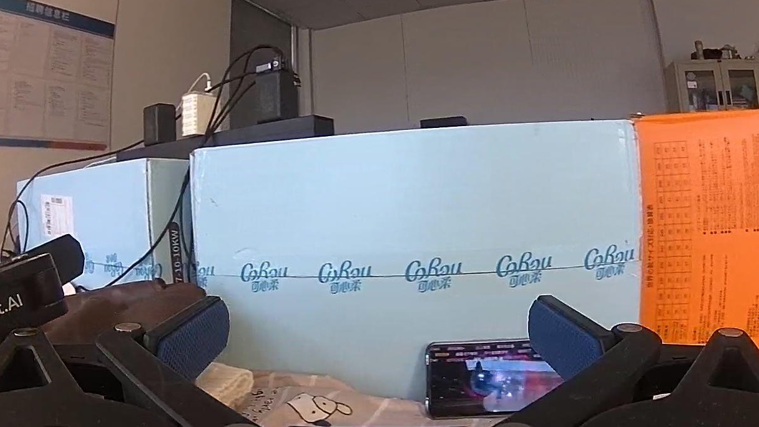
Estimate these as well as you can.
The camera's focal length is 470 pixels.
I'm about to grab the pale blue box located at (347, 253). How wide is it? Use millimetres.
210 mm
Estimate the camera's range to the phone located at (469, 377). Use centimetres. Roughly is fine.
41 cm
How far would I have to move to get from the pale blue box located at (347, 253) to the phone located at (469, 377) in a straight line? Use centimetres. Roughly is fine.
17 cm
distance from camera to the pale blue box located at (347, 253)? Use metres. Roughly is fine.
0.45 m
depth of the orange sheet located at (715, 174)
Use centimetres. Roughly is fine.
40 cm
